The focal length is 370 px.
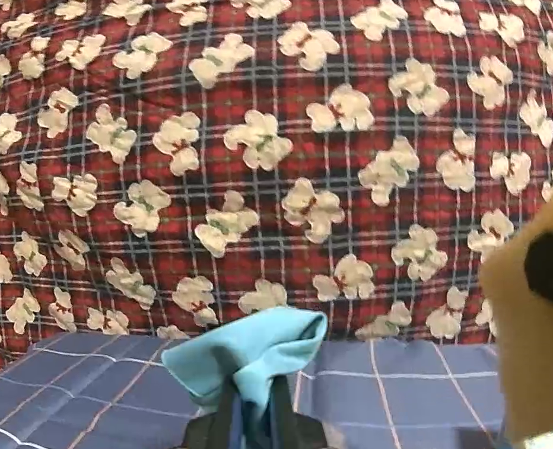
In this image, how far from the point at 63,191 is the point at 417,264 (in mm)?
477

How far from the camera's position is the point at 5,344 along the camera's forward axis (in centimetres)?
49.3

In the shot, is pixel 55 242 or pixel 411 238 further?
pixel 55 242

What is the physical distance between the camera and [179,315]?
471 millimetres

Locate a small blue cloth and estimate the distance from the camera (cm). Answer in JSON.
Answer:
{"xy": [251, 350], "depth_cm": 10.8}

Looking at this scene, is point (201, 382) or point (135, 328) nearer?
point (201, 382)

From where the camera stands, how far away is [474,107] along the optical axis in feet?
1.32

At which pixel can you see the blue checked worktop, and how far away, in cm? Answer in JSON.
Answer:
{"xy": [28, 424], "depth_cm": 23.6}

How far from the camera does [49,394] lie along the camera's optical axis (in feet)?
0.97

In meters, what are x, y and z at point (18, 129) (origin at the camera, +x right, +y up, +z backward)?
(-0.378, 0.164, -0.433)

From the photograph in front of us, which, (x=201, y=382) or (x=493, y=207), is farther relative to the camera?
(x=493, y=207)

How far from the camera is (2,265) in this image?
497 mm

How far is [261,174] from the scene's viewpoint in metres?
0.42

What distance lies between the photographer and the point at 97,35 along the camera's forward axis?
42.6 centimetres

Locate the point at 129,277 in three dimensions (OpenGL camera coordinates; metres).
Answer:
(-0.199, -0.067, -0.460)

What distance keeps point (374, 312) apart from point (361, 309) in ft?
0.07

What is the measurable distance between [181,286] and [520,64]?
56.5 cm

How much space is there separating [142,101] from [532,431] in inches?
18.76

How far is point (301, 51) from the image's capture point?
16.10 inches
